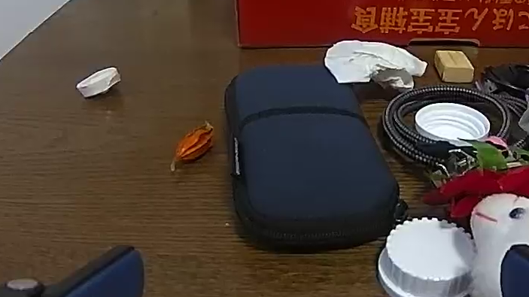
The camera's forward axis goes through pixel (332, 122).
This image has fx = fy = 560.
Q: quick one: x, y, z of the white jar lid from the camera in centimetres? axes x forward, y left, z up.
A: [20.7, -3.8, -5.9]
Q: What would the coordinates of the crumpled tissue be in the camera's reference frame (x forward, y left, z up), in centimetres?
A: [33.2, -3.0, 3.0]
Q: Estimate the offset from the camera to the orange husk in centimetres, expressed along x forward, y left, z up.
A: [28.9, 6.8, -1.7]
